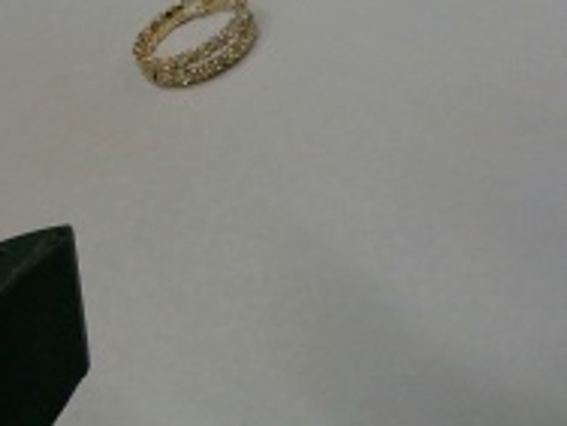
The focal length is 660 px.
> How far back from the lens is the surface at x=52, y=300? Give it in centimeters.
8.4 cm
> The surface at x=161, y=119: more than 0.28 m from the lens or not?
No
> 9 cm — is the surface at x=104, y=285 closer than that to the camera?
No
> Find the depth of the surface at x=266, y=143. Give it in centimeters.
19.3 cm
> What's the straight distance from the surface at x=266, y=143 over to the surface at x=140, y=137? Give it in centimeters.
4.4 cm
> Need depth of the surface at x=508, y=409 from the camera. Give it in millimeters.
124 mm
